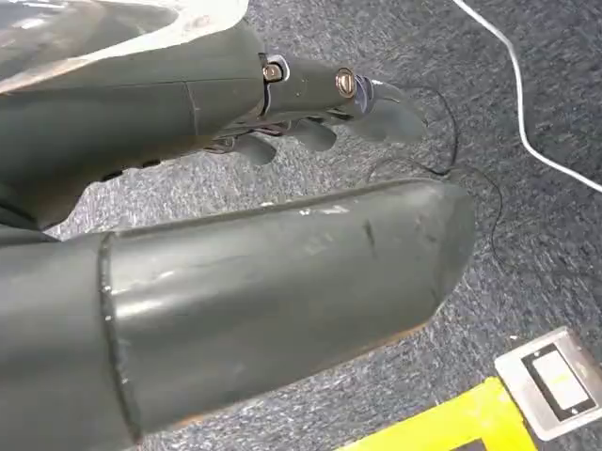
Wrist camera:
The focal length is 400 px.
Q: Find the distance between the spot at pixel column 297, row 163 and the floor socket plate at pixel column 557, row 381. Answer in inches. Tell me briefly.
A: Somewhere around 21.7 in.
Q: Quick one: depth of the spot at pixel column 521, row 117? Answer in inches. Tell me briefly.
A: 25.3 in.
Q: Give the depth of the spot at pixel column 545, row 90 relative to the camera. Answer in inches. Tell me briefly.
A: Roughly 25.3 in from the viewpoint.
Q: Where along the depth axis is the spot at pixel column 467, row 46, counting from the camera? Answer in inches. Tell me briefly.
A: The spot at pixel column 467, row 46 sits about 28.6 in away.
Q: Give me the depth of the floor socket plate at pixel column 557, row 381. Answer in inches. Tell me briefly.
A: Roughly 20.3 in.
